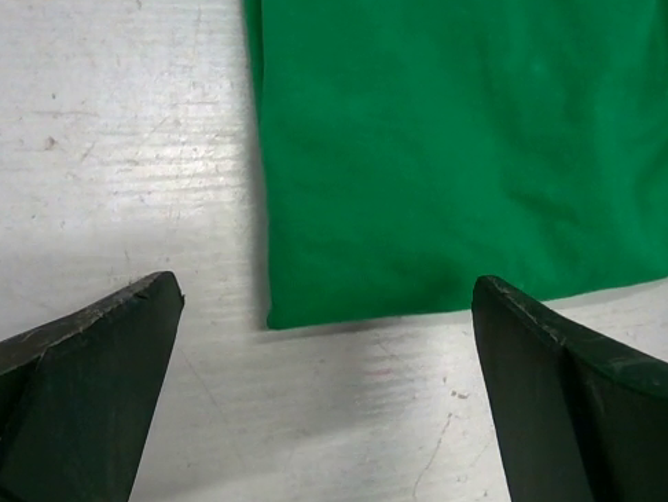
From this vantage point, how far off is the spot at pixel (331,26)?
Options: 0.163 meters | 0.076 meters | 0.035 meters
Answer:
0.163 meters
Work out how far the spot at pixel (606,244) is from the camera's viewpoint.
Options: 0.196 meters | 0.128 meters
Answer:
0.196 meters
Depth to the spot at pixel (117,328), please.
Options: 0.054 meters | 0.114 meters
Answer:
0.114 meters
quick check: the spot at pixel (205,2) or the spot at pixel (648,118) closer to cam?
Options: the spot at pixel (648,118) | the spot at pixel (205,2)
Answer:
the spot at pixel (205,2)
